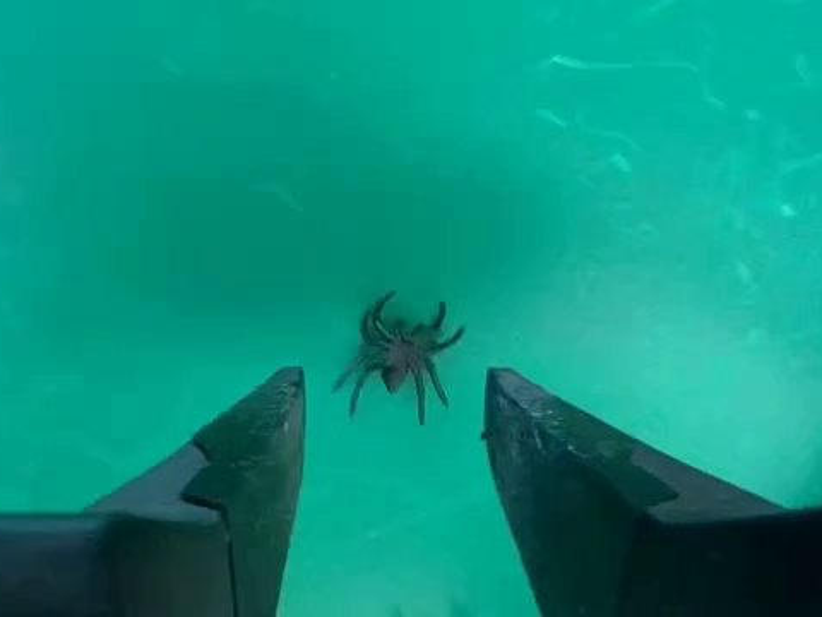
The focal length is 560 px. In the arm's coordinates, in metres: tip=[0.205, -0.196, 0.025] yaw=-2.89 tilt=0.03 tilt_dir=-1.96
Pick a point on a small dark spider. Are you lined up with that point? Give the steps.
Small dark spider: at (398, 357)
Spot straight below the gripper: (396, 341)
Gap right in the picture ~ 0.000 m
Gap up in the picture ~ -0.004 m
Picture right, in the arm's axes = (cos(yaw), sin(yaw)) = (cos(-2.89), sin(-2.89)) = (-0.969, -0.249)
Picture up, in the arm's axes = (-sin(yaw), cos(yaw)) = (0.249, -0.969)
Move = gap right * picture right + gap up * picture up = 0.000 * (-0.969, -0.249) + (-0.004) * (0.249, -0.969) = (-0.001, 0.004) m
Target = tip + move = (0.205, -0.196) + (-0.001, 0.004) = (0.204, -0.192) m
Length of the move = sqrt((-0.001)**2 + 0.004**2) = 0.004 m
Lined up (within 0.02 m)? 0.004 < 0.02, so yes
